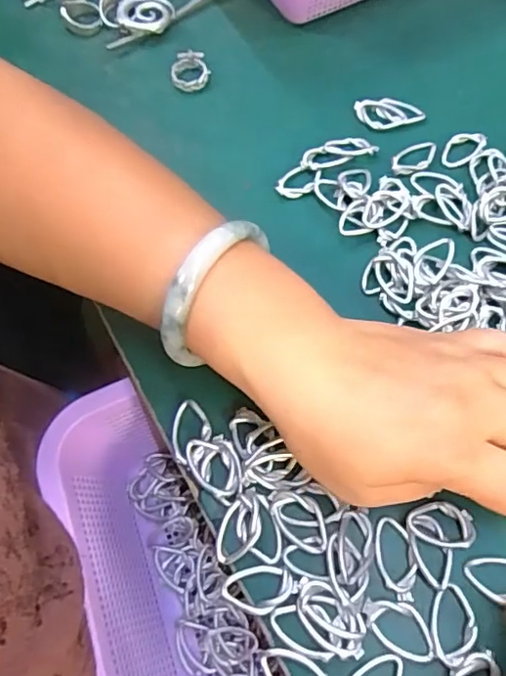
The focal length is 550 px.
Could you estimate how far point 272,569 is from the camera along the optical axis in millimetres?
249

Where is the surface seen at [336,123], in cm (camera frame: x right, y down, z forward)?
(5.6, -13.7, 34.6)

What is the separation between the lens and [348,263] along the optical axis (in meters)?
0.308

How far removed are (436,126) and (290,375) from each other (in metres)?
0.224

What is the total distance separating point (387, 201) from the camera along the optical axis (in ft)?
1.026

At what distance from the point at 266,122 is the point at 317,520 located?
9.71 inches

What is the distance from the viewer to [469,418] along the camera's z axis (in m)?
0.198

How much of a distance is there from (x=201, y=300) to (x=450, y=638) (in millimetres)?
177

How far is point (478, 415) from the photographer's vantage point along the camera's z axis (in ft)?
0.657

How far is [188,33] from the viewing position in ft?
1.289

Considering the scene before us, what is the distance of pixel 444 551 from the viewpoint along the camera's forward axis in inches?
9.54

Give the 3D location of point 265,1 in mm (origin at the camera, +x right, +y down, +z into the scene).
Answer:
(11, -242, 394)

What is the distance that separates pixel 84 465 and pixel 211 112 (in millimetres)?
232

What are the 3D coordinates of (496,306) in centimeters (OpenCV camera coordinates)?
(12.9, -1.7, 27.6)

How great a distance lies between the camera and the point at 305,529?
25.5cm

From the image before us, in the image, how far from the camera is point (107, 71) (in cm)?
38.6

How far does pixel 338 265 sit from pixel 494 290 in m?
0.086

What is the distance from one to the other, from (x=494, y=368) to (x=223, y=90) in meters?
0.266
